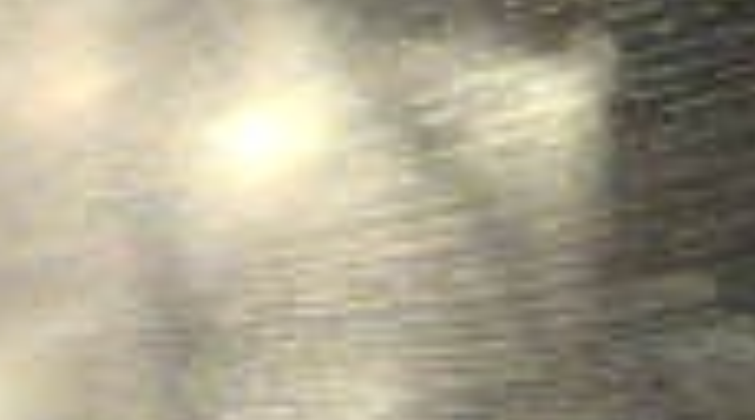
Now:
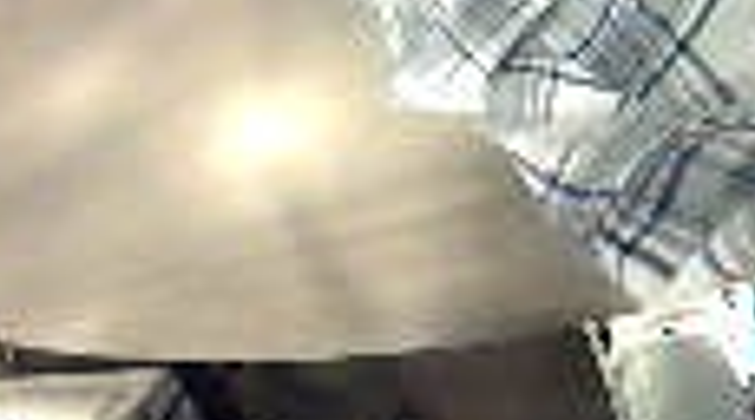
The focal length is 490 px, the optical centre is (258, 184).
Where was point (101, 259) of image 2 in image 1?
out of view
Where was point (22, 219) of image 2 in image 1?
out of view
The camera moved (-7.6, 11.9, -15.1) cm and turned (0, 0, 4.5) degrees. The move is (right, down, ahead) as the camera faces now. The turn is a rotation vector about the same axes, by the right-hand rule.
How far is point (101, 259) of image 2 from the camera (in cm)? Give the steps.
In image 1: out of view, so can't triangulate
Depth ≈ 46.1 cm
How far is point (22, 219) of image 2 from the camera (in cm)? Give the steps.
In image 1: out of view, so can't triangulate
Depth ≈ 50.7 cm
